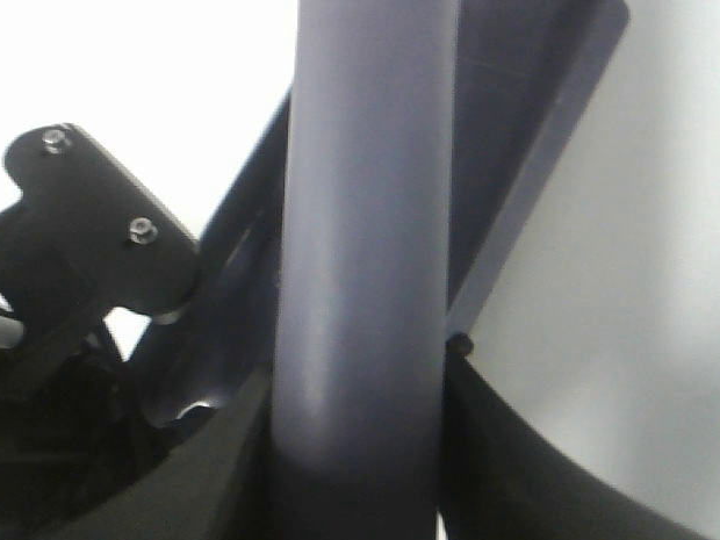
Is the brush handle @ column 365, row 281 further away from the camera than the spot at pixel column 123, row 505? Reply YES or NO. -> YES
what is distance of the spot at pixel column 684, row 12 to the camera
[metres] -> 0.158 m
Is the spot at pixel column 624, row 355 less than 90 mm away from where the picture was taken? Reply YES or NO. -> NO
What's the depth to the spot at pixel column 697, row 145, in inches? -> 6.1 in
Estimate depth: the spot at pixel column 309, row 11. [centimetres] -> 9.4 cm
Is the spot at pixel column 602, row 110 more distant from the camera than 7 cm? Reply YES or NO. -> YES
